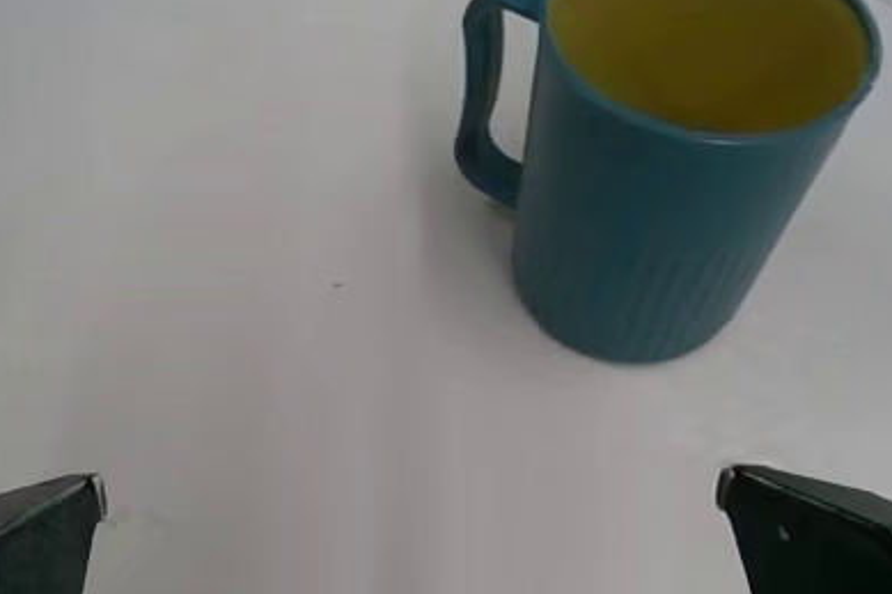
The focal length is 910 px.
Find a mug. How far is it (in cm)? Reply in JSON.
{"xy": [698, 141], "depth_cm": 20.1}
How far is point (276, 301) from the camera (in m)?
0.288
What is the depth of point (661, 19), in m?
0.242
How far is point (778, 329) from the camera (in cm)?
27.9
